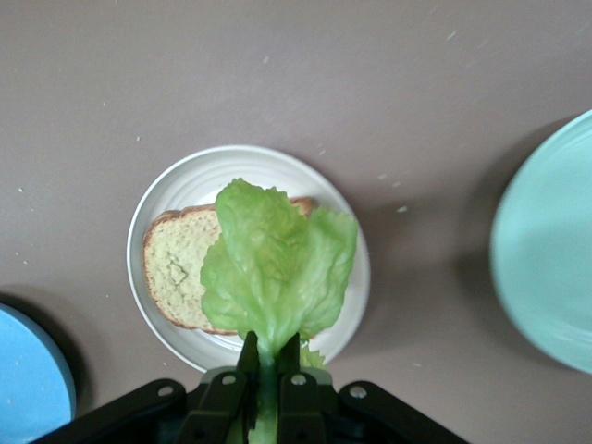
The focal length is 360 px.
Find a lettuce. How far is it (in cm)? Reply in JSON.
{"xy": [276, 270], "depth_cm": 14.8}
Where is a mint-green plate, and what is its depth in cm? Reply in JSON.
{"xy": [541, 236], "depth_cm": 25.7}
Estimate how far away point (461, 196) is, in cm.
26.9
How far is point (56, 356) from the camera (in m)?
0.347
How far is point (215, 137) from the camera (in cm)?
29.5
